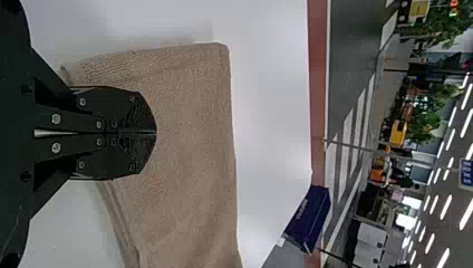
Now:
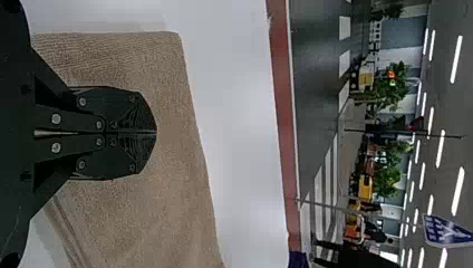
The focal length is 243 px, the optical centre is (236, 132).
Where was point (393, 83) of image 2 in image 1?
[454, 13]
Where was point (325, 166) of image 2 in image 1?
[357, 108]
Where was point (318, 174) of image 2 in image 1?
[348, 116]
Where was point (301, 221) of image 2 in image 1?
[326, 161]
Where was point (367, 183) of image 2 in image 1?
[401, 129]
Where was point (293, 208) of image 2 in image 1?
[320, 147]
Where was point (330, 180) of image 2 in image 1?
[361, 123]
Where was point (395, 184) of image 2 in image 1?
[432, 131]
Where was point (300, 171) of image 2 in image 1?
[330, 111]
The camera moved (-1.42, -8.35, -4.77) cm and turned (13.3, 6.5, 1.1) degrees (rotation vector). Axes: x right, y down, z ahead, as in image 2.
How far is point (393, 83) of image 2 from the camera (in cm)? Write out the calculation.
Same point in image 1: (454, 13)
Lens distortion: small
With the camera's turn undone = (454, 13) rotated by (-13.3, -6.5, -1.1) degrees = (393, 80)
Shift in y = 80 - 83 = -3 px, too small to triangulate
Estimated depth ≈ 831.3 cm
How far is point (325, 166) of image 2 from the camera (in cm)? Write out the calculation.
Same point in image 1: (357, 108)
Lens distortion: small
With the camera's turn undone = (357, 108) rotated by (-13.3, -6.5, -1.1) degrees = (325, 163)
Shift in y = 163 - 166 = -3 px, too small to triangulate
Estimated depth ≈ 539.3 cm
